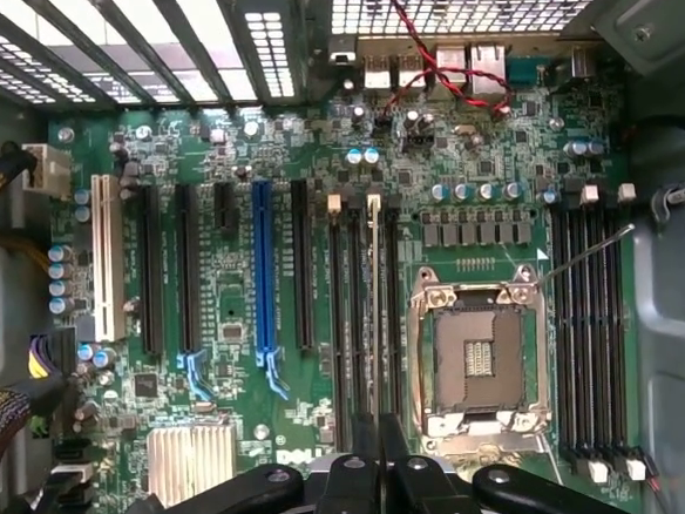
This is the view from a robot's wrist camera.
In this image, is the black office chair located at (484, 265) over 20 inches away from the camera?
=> not found
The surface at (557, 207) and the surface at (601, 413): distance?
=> 4.6 inches
